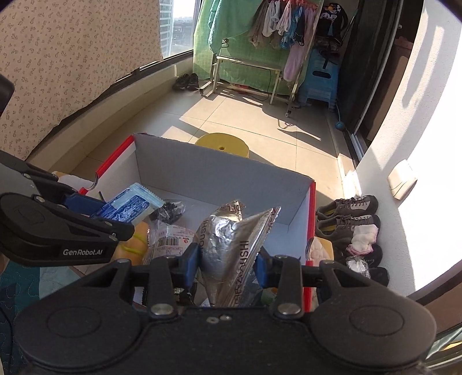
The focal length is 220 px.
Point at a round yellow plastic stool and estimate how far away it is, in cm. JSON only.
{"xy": [228, 143], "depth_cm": 81.2}
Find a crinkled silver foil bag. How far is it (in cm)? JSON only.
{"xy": [231, 241], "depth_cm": 13.0}
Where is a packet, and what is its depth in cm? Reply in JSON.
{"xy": [135, 202], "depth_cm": 21.3}
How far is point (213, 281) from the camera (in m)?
0.125
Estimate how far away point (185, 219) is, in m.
0.335
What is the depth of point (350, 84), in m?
1.373
